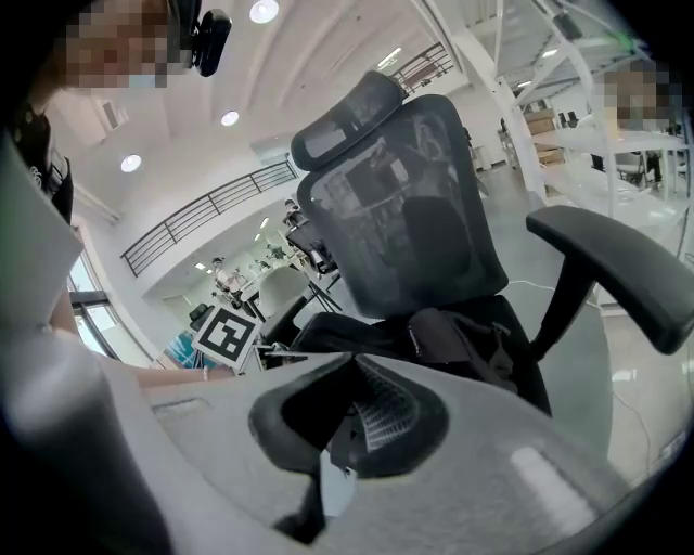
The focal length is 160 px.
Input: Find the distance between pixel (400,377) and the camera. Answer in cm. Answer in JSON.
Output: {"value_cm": 7.3}
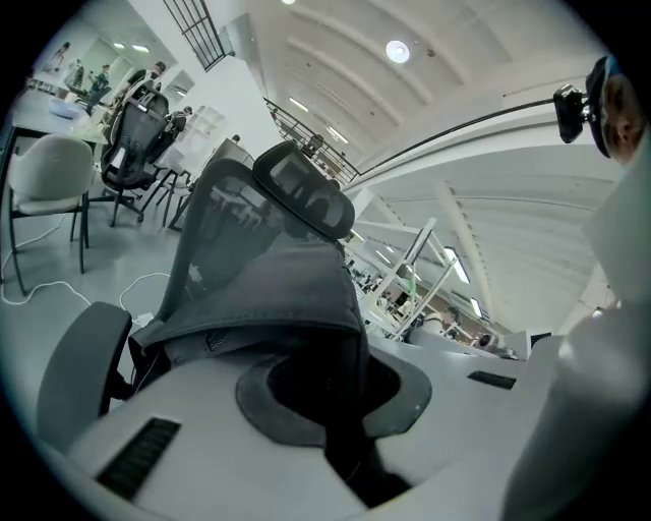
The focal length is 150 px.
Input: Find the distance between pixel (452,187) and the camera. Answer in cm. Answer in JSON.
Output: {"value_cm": 163.2}
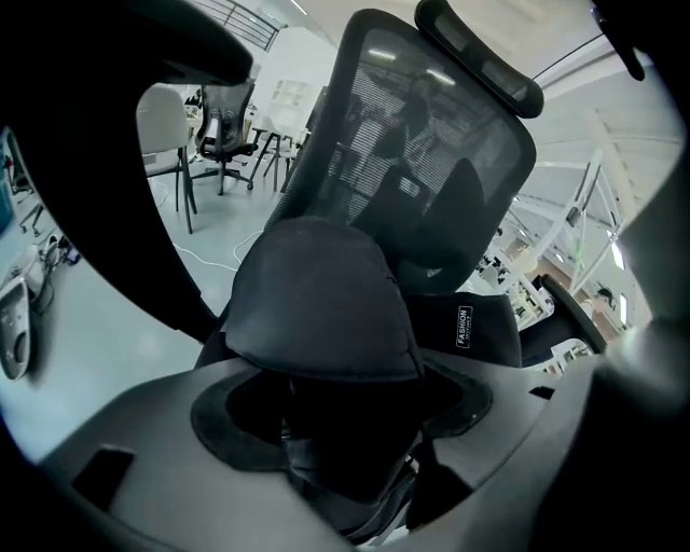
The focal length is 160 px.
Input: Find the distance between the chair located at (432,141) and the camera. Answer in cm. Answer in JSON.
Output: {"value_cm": 22.6}
